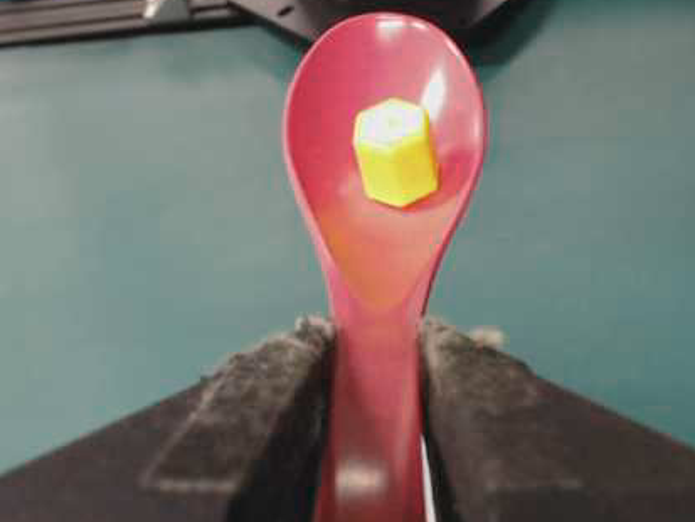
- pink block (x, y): not in this picture
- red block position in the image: no red block in view
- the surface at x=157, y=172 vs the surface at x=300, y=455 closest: the surface at x=300, y=455
